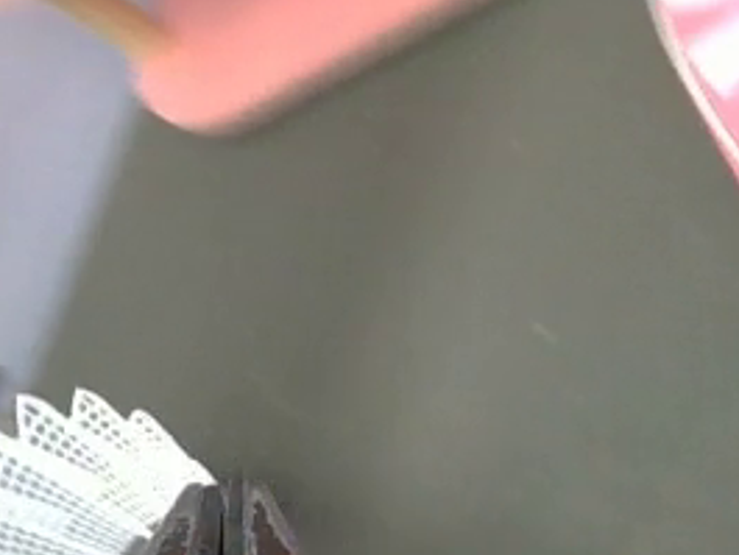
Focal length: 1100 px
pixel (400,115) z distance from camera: 63 centimeters.
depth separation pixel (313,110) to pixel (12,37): 11 centimeters.
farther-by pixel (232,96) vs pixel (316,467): 10 centimeters.
